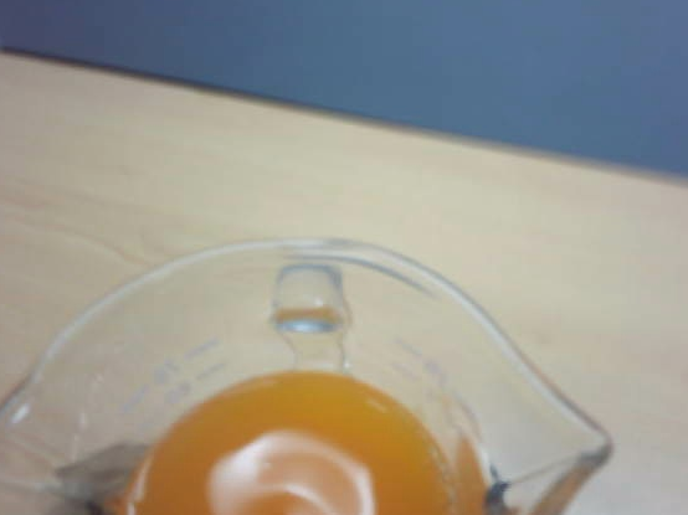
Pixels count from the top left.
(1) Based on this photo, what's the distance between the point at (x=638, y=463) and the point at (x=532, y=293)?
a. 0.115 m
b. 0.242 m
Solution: a
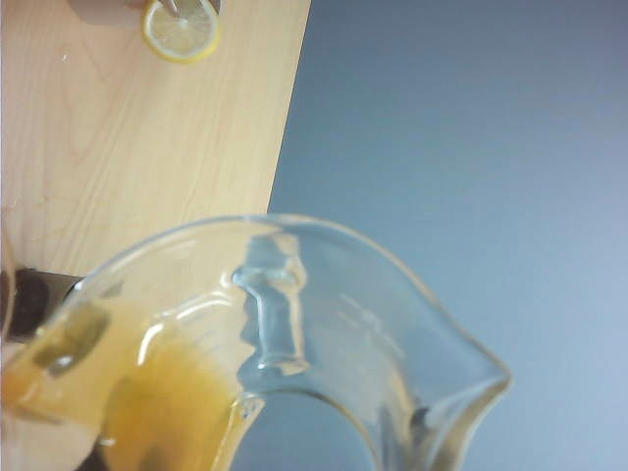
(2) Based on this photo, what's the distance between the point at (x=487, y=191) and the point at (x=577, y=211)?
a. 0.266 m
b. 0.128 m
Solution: b
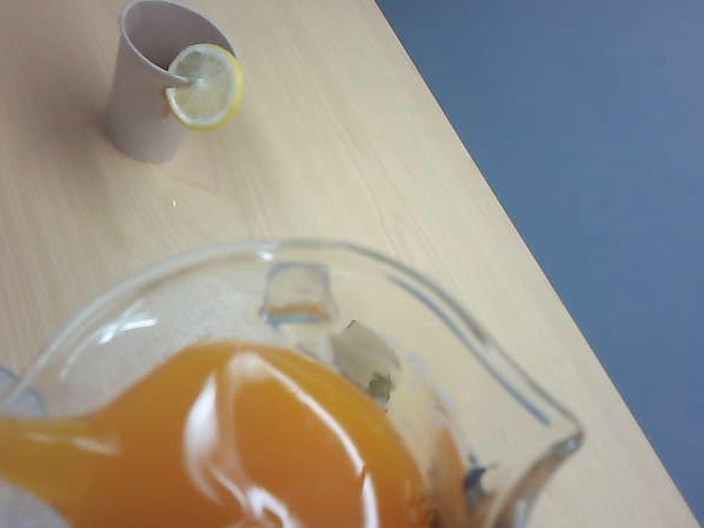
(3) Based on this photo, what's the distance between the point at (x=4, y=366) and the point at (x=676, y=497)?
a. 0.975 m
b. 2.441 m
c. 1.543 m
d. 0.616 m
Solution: d
